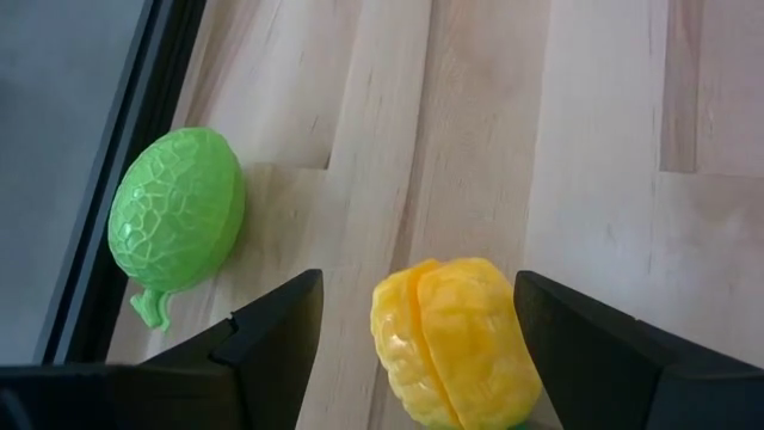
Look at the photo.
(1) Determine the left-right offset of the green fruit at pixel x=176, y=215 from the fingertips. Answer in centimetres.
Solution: 8.7 cm to the left
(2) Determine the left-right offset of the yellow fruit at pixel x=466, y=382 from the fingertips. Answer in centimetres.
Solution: 1.3 cm to the right
